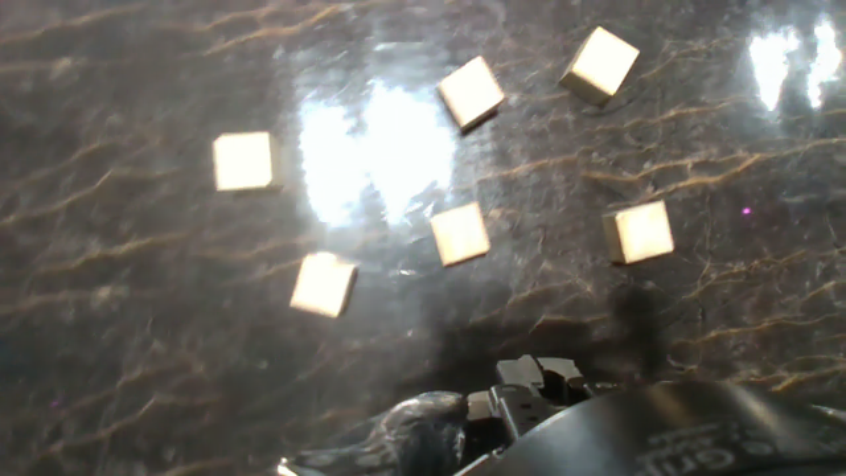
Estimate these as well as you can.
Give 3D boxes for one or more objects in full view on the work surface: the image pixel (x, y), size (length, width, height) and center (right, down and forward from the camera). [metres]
1. wooden cube: [598, 70], [0.038, 0.032, 0.030], [0.109, -0.105, 0.380] m
2. wooden cube: [633, 234], [0.035, 0.033, 0.030], [0.133, -0.003, 0.380] m

